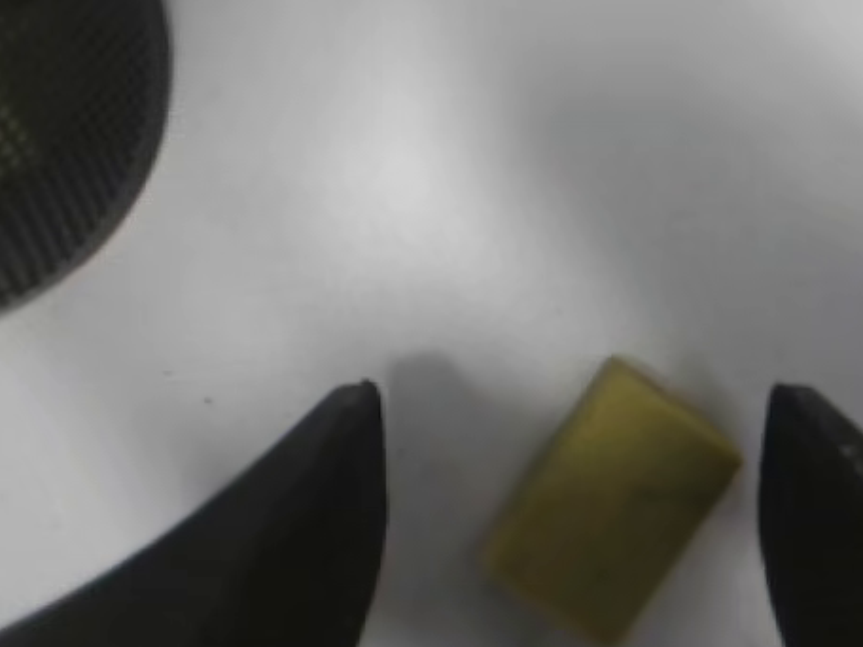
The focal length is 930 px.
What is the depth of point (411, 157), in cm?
13.7
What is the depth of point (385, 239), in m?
0.138
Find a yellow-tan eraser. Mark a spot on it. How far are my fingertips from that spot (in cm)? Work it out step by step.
Where the fingertips would meet: at (572, 474), depth ≈ 12.0 cm
Yellow-tan eraser: at (612, 502), depth ≈ 12.9 cm
Forward = object depth - fingertip depth = 12.9 - 12.0 = 0.9 cm
Right of the fingertips ≈ 0.6 cm
Down from the fingertips ≈ 0.7 cm
Distance = √(forward² + right² + down²) = √(0.9² + 0.6² + 0.7²) = 1.3 cm
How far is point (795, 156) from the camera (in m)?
0.139
